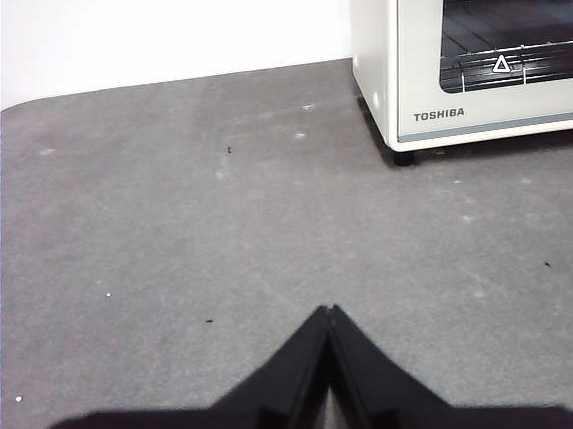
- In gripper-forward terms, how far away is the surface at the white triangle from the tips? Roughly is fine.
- Approx. 27 cm.
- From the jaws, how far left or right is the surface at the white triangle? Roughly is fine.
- Right 13 cm.
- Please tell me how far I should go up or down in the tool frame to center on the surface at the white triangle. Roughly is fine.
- Up 7 cm.
